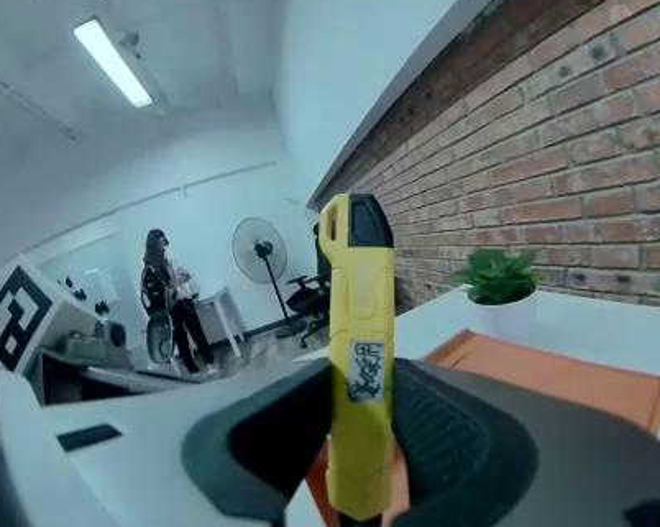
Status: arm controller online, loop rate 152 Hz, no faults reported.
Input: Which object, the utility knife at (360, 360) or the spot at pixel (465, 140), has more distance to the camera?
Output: The spot at pixel (465, 140).
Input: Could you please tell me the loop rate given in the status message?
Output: The reported loop rate is 152 Hz.
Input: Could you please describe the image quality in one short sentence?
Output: The image is slightly soft, with a cool tint and wide-angle distortion.
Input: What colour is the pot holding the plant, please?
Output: White
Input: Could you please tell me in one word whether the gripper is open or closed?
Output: Closed
